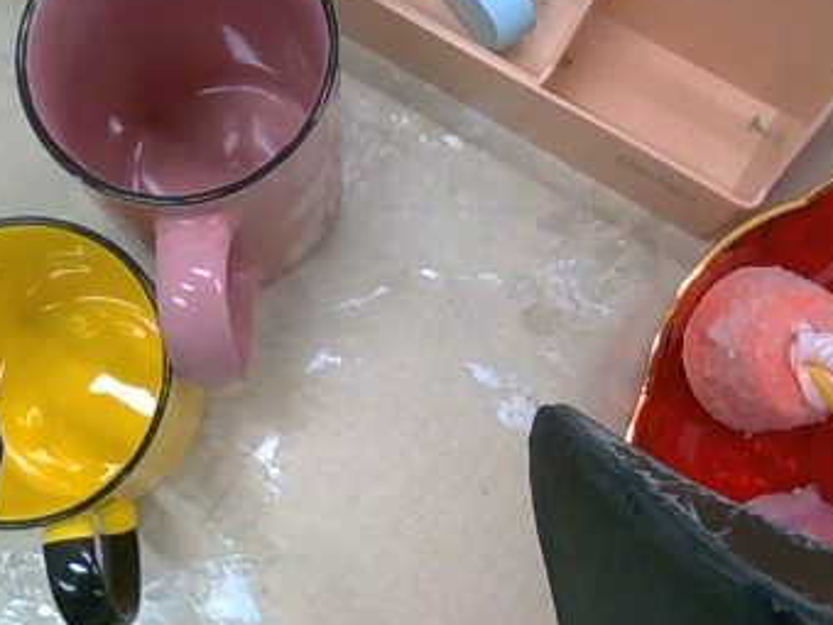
Query: Splitting the photo down the middle, which half would be safe to throw away if the pink sweet seen at (746, 322) is needed, left or right?
Result: left
Query: To slide the yellow mug seen at (25, 319) toward the pink sweet seen at (746, 322), which way do I push it, right or left, from the camera's view?
Result: right
Query: Would nudging the pink mug seen at (180, 33) leftward in the camera's view give it more room from the yellow mug seen at (25, 319)?
Result: no
